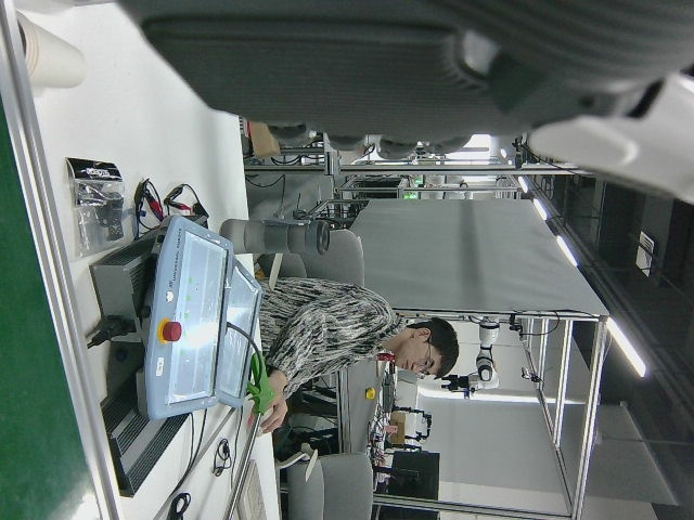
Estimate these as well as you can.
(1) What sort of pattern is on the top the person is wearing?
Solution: Mottled black, grey and white
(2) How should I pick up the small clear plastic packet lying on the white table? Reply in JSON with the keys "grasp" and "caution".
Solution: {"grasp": "pinch a loose edge of the packet and lift it gently", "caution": "avoid squeezing the dark parts inside or snagging the nearby wires"}
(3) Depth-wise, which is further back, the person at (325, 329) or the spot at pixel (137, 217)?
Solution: person at (325, 329)
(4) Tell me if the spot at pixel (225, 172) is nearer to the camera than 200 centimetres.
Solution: yes
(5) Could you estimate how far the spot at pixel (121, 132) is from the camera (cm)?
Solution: 75.3
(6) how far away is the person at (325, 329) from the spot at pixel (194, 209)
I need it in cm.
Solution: 66.4
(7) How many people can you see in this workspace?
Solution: Just one
